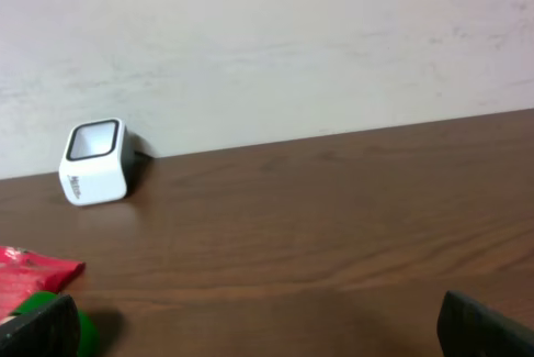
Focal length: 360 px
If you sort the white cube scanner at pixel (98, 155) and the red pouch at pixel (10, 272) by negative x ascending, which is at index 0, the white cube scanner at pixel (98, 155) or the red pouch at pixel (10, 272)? the white cube scanner
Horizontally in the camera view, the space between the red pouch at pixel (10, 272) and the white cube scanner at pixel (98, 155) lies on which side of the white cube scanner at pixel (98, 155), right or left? left
